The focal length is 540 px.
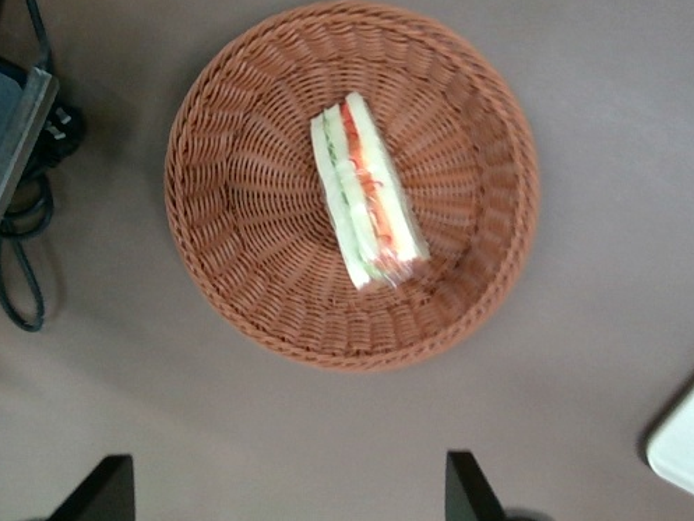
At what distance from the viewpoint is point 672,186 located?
1.449 ft

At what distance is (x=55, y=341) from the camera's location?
556mm

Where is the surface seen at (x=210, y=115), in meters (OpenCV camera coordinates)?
(-0.107, -0.114, 0.424)

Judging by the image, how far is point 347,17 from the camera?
14.91 inches

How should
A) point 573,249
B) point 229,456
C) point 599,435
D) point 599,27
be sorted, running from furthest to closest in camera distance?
1. point 229,456
2. point 599,435
3. point 573,249
4. point 599,27

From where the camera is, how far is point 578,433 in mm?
525

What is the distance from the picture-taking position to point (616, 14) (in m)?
0.406

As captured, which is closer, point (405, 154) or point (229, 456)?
point (405, 154)

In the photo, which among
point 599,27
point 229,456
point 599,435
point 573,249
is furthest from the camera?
point 229,456

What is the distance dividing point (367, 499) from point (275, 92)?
1.378ft

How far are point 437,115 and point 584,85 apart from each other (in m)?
0.120

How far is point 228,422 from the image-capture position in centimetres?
56.5

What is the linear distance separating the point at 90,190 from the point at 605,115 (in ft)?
1.490

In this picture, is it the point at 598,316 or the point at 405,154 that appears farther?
the point at 598,316

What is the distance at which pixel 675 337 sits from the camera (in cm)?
48.3

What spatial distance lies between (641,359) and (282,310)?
0.334 metres

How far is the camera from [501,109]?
38.1 centimetres

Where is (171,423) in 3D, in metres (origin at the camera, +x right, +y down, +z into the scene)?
(-0.183, 0.170, 0.573)

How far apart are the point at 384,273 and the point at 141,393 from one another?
1.109 feet

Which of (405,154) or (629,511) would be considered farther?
(629,511)

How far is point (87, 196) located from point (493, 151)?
1.193 ft

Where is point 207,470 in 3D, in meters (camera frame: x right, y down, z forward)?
(-0.149, 0.223, 0.587)

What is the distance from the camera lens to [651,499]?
21.22 inches
